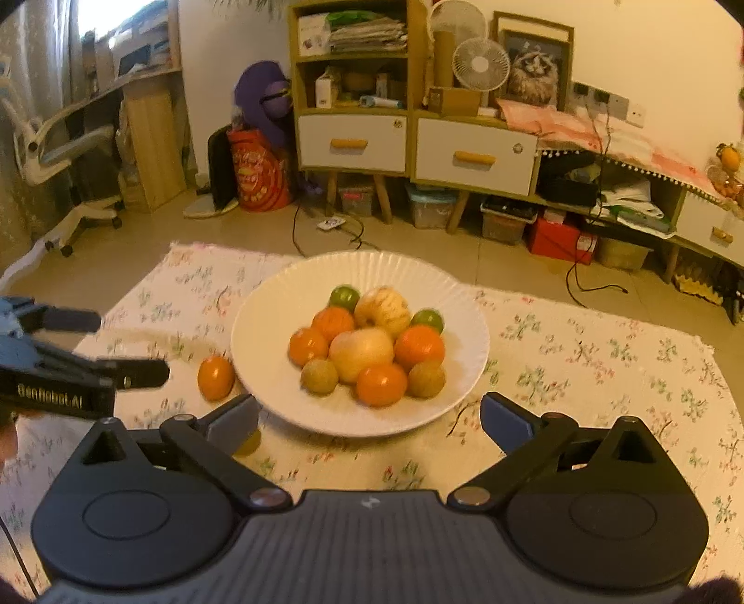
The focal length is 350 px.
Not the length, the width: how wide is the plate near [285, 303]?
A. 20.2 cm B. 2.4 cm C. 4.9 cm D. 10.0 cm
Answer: A. 20.2 cm
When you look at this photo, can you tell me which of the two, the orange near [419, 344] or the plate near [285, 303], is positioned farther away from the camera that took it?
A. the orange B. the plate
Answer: B. the plate
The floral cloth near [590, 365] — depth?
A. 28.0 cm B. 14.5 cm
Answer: A. 28.0 cm
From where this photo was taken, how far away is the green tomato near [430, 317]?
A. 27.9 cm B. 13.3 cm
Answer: A. 27.9 cm
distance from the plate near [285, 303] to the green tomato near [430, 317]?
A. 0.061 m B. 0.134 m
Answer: B. 0.134 m
